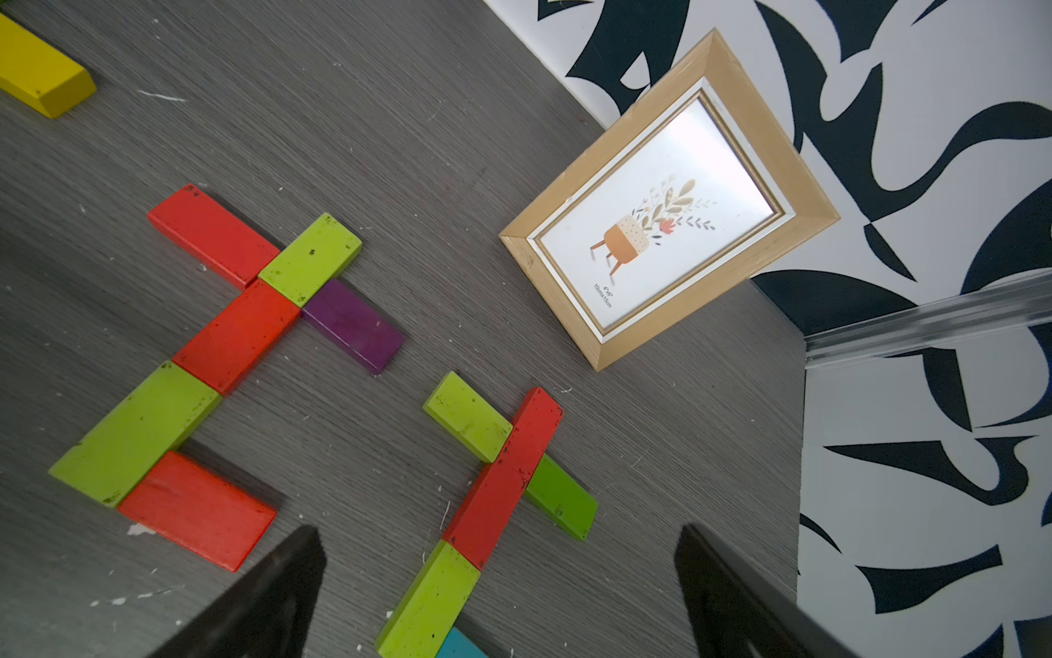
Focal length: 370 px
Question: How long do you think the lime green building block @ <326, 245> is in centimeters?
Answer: 5.7 centimeters

